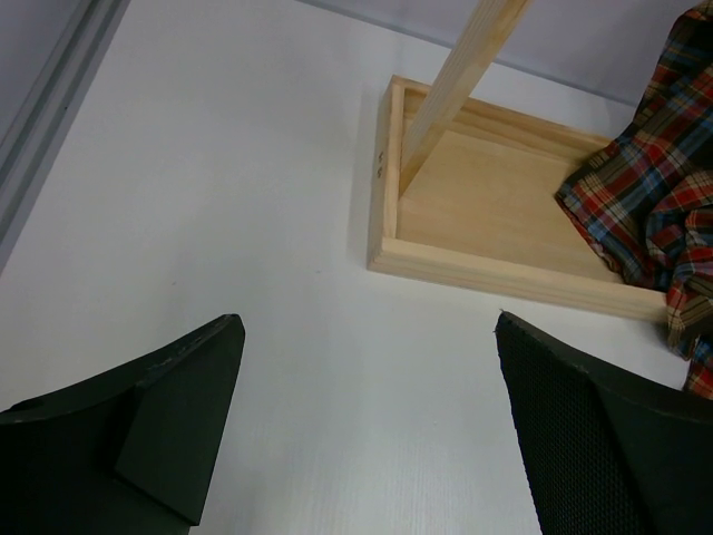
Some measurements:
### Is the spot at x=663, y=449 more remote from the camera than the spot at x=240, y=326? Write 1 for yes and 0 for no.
0

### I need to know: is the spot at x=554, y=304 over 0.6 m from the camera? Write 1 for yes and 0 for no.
0

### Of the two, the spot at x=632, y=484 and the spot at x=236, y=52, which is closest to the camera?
The spot at x=632, y=484

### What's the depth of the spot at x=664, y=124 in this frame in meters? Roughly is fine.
Roughly 0.60 m

